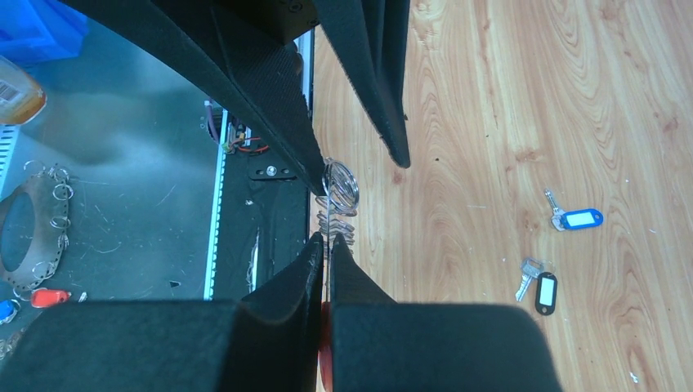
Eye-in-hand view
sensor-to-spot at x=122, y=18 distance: 107 mm
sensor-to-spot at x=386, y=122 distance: 125 mm
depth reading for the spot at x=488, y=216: 433 mm
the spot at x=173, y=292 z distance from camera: 446 mm
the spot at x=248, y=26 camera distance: 146 mm
